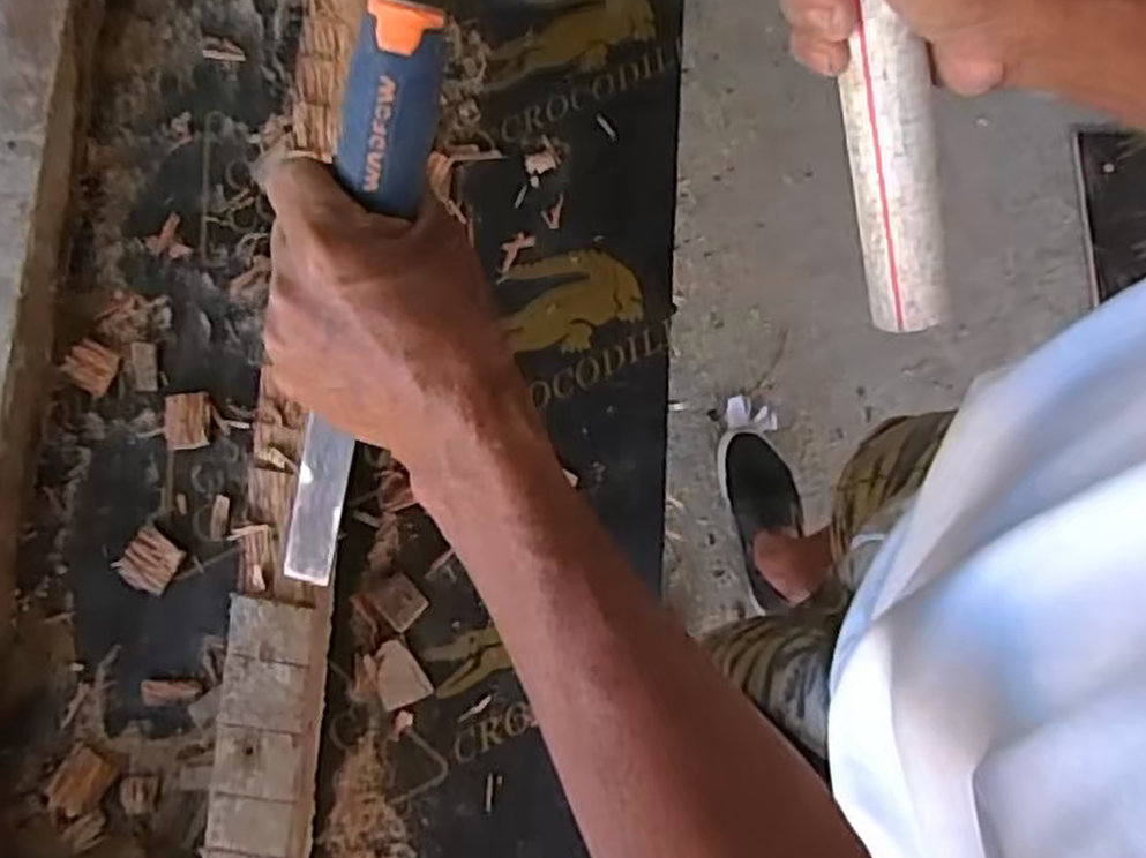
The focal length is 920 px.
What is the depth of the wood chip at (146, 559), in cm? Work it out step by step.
Edge pixels: (169, 536), (130, 588)
Physical size ≈ 3.4 cm
Size in pixels = √((169 − 130)² + (588 − 536)²) = 65 px
Depth = focal length × physical size ÷ size in pixels = 920 × 3.4 ÷ 65 = 48.1 cm
